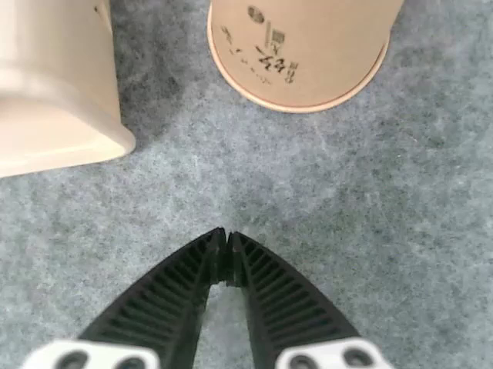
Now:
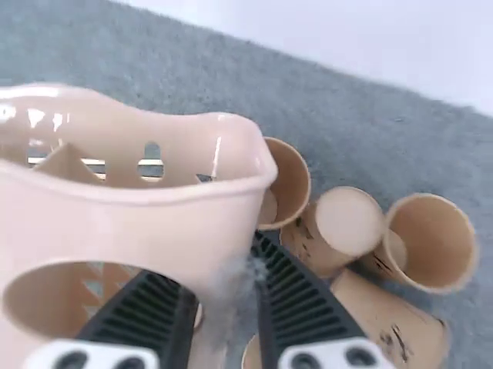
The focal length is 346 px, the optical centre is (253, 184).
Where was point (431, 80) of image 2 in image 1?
out of view
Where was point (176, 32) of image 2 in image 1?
out of view
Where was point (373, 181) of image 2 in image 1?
out of view
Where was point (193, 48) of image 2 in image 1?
out of view
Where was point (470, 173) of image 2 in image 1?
out of view
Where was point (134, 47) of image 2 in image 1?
out of view
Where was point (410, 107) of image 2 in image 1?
out of view
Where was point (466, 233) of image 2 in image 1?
out of view
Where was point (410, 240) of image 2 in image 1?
out of view
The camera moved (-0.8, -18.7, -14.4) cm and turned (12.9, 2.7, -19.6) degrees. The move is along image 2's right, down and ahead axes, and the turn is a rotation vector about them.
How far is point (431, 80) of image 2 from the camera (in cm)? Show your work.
In image 1: out of view, so can't triangulate
Depth ≈ 39.4 cm
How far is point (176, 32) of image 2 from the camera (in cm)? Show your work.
In image 1: out of view, so can't triangulate
Depth ≈ 40.8 cm
